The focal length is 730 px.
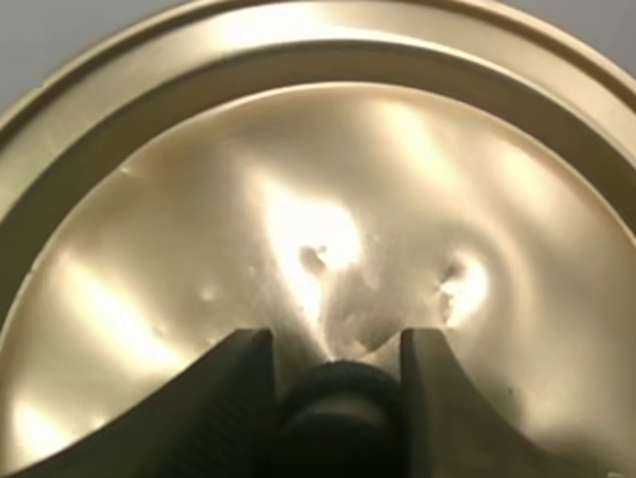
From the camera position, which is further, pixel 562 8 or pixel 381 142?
pixel 562 8

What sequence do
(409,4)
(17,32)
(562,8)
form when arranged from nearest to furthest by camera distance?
(409,4) → (17,32) → (562,8)

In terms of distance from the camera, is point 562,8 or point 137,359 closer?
point 137,359

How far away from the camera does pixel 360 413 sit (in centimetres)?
11.6

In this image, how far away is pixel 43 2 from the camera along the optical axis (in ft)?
0.858

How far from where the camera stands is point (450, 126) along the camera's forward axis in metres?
0.142

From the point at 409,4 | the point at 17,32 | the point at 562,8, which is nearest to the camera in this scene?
the point at 409,4

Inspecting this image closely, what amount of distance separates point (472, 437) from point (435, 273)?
61 millimetres

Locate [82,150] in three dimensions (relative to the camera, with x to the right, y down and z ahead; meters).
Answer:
(-0.044, -0.017, 0.144)

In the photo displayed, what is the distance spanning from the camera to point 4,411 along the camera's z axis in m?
0.149

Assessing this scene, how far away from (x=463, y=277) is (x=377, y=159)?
0.029 m

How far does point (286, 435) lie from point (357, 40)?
71 mm

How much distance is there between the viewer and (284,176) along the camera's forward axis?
14.6 cm

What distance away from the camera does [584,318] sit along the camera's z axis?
0.452ft

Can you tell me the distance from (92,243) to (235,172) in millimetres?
31

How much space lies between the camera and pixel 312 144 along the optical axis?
14.5 centimetres

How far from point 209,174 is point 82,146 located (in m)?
0.024

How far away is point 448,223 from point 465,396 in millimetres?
51

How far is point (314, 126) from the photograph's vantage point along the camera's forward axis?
0.145 m

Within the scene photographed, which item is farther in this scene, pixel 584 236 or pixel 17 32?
pixel 17 32

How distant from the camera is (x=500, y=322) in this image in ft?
0.458

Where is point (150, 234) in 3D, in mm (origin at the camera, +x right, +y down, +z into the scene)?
(-32, -1, 148)

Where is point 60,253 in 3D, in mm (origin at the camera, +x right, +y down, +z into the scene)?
(-50, 2, 150)
